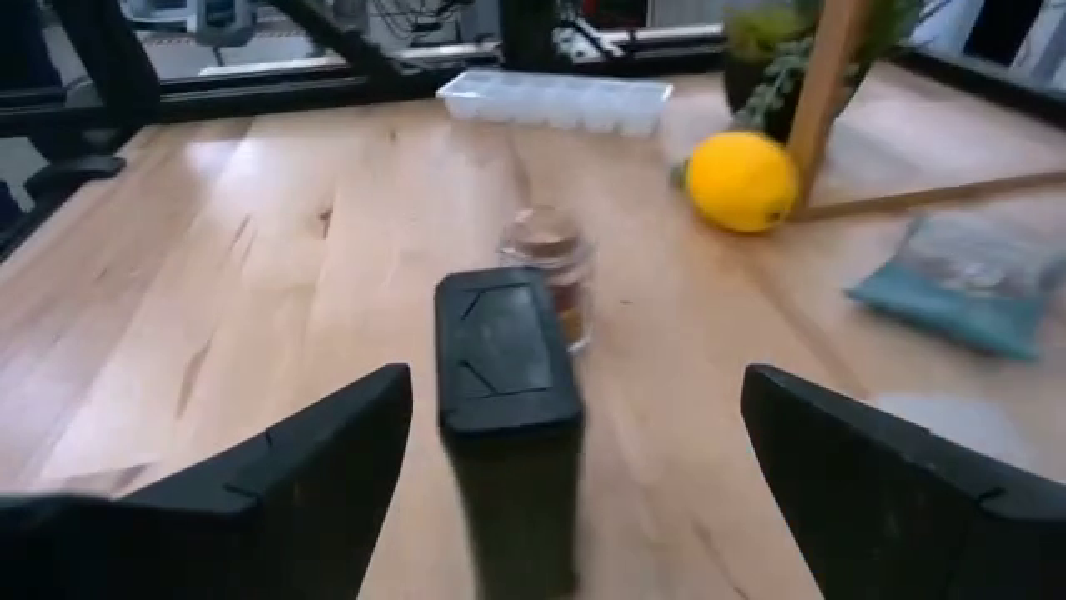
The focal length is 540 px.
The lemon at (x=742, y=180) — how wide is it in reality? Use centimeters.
6.1 centimeters
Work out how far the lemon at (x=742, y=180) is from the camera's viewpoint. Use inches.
11.1 inches
